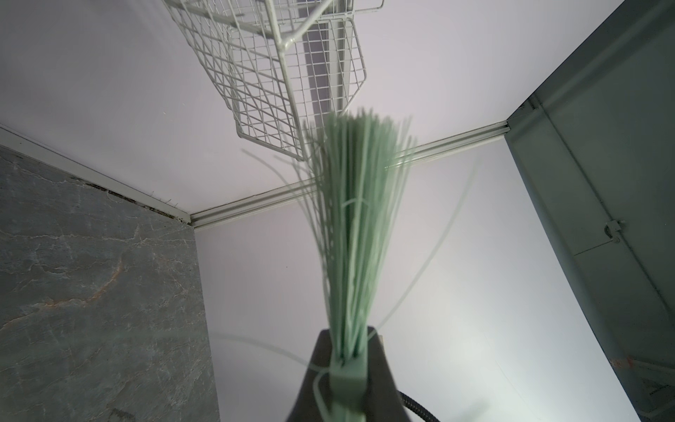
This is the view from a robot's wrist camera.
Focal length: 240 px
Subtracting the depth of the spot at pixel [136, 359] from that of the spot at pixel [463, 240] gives 322 mm.
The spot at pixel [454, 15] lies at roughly 335 mm from the camera.
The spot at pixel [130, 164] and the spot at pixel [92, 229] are 118 mm apart.
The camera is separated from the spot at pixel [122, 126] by 326 mm.
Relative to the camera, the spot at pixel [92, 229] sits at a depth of 324 mm.
